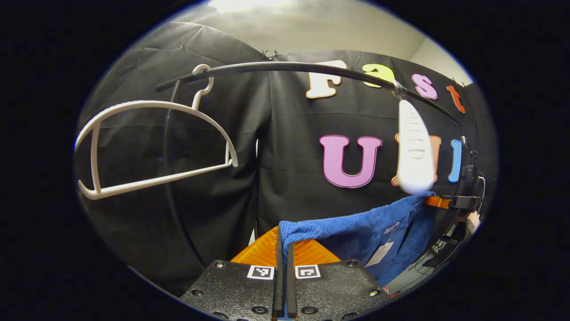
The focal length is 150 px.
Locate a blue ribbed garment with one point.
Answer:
(356, 229)

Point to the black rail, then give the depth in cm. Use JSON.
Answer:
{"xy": [289, 67], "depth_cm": 15.2}

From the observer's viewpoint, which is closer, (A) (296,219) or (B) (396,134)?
(B) (396,134)

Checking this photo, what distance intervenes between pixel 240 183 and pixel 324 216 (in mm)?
481

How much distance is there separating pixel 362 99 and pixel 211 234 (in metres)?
0.999

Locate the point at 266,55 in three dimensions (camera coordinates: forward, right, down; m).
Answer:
(0.760, -0.141, -0.895)

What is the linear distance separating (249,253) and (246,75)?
822mm

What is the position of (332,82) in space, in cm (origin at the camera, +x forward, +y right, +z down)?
(63.4, 25.9, -49.8)

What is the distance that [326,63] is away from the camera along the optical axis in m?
0.633

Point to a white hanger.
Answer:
[414, 147]

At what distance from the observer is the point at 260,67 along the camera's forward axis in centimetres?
15.1

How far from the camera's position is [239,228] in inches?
25.05

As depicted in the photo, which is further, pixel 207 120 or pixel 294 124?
pixel 294 124

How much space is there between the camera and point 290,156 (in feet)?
2.464

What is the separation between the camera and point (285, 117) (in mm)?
752

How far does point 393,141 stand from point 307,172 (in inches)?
18.94

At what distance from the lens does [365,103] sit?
0.581m

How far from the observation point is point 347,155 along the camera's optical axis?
639mm

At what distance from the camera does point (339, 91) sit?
626 mm

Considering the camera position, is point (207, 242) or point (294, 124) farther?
point (294, 124)
